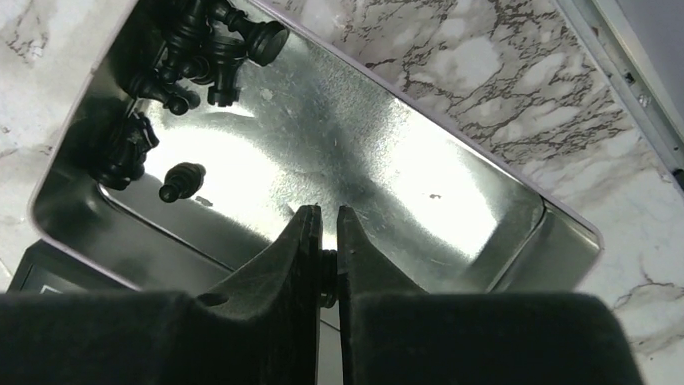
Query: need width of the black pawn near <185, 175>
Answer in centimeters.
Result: 1.5
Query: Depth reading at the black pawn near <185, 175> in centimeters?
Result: 19.4
